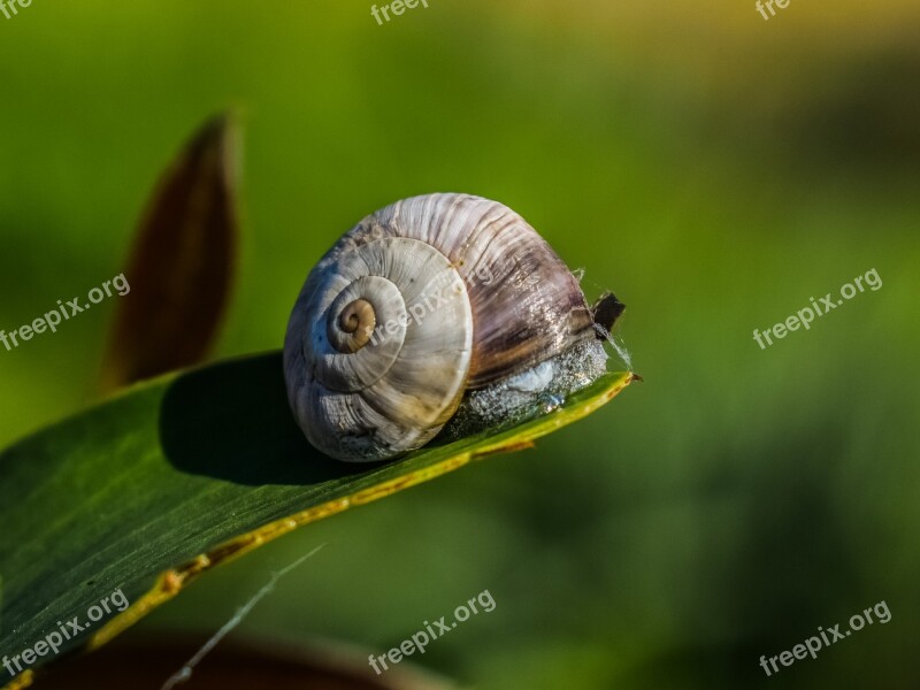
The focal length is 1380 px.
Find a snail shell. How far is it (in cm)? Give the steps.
Pixel: (434, 328)
Opposite edges: (286, 381), (574, 277)
Size in pixels = sqrt((574 - 286)**2 + (381 - 277)**2) = 306 px
Real size ~ 1.5 cm
Depth = focal length * real size / size in pixels = 1380 * 1.5 / 306 = 6.8 cm
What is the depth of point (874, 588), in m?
0.089
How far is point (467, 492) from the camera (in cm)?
9.5
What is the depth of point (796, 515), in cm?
9.0
